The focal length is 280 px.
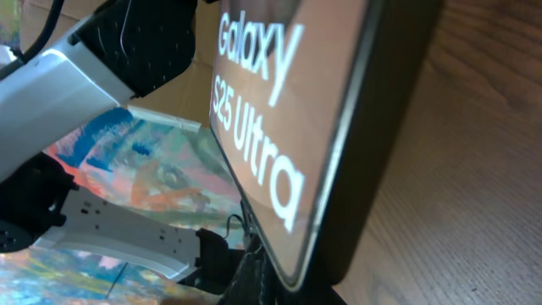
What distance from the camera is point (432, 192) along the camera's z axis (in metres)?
0.27

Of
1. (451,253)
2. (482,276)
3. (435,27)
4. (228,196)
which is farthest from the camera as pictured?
(228,196)

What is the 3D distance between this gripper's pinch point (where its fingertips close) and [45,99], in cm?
19.1

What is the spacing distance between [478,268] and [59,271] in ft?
5.22

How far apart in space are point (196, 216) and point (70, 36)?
1.10 m

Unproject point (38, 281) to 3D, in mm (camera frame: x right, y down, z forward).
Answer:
(-1067, 606, 1265)

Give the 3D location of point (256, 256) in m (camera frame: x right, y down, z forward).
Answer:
(-0.003, 0.029, 0.077)

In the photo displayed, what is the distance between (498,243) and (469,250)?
2.3cm

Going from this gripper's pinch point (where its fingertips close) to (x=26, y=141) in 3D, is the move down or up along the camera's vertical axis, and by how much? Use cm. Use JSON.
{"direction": "up", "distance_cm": 4.3}

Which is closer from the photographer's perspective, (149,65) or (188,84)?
(149,65)

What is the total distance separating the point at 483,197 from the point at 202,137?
85.9 centimetres

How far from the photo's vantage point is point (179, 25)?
6.60 inches

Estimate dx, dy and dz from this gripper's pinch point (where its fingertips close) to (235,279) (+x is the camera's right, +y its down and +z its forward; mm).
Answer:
(-8, -4, -29)

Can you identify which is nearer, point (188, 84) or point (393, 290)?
point (393, 290)

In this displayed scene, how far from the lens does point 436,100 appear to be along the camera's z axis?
11.50 inches

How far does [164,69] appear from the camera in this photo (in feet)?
0.61

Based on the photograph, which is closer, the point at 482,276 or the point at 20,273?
the point at 482,276

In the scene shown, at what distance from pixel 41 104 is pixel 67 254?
133.8 centimetres

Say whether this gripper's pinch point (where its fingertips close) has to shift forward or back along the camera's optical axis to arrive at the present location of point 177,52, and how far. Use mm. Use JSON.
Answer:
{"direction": "forward", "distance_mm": 88}

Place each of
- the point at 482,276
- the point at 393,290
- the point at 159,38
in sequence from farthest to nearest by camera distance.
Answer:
the point at 393,290 > the point at 482,276 > the point at 159,38

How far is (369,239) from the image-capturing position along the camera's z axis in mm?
329

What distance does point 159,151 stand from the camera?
0.98m

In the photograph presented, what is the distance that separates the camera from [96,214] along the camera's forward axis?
335 mm

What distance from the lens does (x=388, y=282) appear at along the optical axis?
29.5cm

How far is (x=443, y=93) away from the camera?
0.29m

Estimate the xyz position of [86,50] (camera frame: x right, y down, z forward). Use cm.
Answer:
(-11.3, -6.3, 16.9)

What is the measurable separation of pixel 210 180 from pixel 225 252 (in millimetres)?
667
